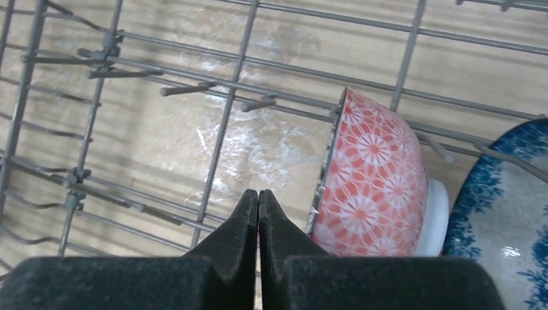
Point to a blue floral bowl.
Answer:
[536,228]

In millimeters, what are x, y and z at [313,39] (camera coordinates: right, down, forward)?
(30, -89, 270)

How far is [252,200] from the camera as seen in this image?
0.129 meters

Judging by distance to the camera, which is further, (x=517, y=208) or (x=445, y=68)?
(x=445, y=68)

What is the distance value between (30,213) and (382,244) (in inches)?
12.71

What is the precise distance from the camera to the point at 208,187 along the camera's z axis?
0.244 m

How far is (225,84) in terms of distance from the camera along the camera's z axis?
0.237 metres

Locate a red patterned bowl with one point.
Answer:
(375, 175)

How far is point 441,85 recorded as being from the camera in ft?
0.825

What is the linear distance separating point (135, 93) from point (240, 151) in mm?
109

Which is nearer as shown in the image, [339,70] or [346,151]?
[346,151]

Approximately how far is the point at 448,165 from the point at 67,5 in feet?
1.140

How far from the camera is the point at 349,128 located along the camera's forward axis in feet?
0.484

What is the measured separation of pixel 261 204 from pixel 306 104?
0.156m

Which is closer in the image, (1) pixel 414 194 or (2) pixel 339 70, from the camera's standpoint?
(1) pixel 414 194

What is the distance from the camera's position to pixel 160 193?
29.0 cm

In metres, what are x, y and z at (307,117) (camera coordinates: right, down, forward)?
(0.026, -0.028, 0.266)

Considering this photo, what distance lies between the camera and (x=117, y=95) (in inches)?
11.89

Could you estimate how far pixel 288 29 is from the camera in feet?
0.898
